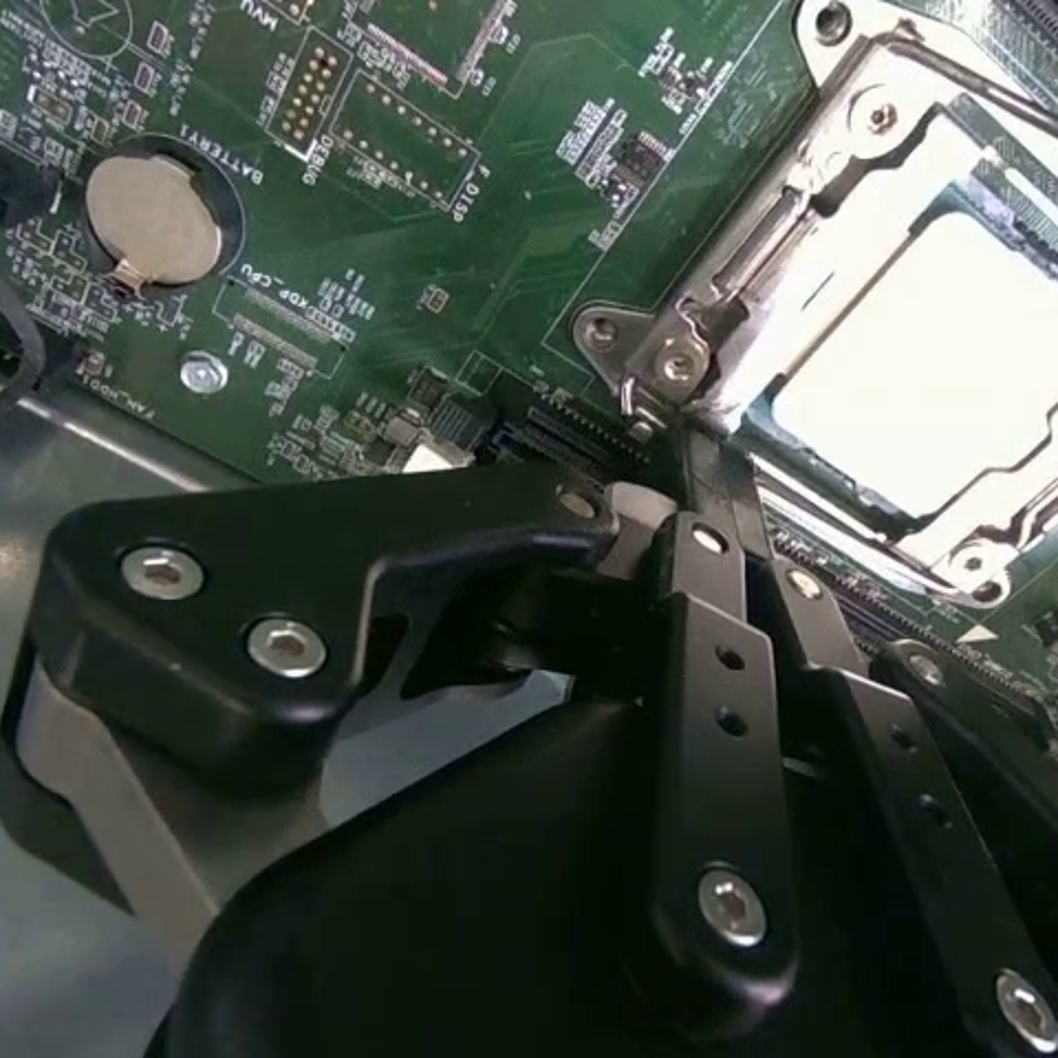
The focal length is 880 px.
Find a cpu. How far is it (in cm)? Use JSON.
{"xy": [953, 358], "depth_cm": 14.2}
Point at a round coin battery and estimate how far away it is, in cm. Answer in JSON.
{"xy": [157, 214], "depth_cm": 13.2}
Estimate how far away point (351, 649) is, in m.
0.074
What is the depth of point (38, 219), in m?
0.139
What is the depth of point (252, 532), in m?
0.080
